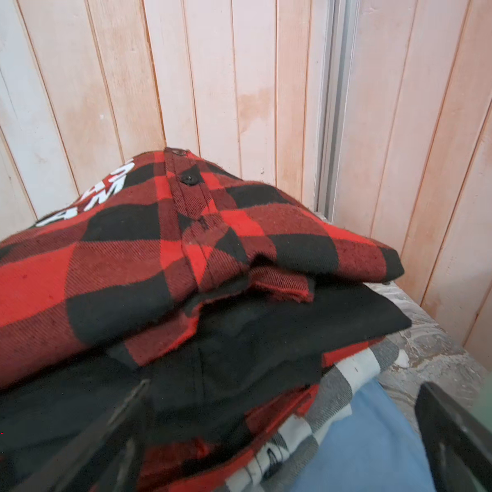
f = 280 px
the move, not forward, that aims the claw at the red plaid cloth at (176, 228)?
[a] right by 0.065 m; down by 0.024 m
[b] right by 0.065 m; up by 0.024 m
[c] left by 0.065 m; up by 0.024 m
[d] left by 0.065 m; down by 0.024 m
c
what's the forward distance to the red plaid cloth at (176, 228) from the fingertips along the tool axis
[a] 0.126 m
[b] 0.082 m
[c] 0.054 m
b
